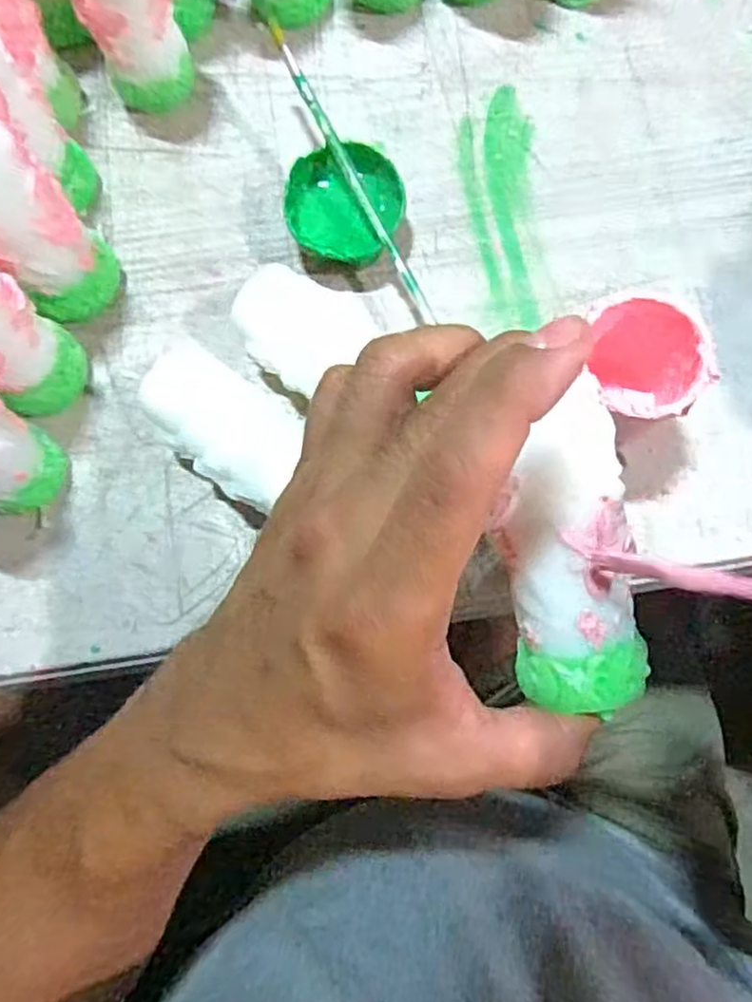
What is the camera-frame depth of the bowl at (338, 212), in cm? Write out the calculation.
Opposite edges: (349, 141), (349, 267)
Actual size across the view ≈ 5.9 cm
Size in pixels = 267 − 141 = 126 px
Focal length ≈ 720 px
Distance from the camera = focal length × actual size ÷ size in pixels = 720 × 5.9 ÷ 126 = 33.7 cm
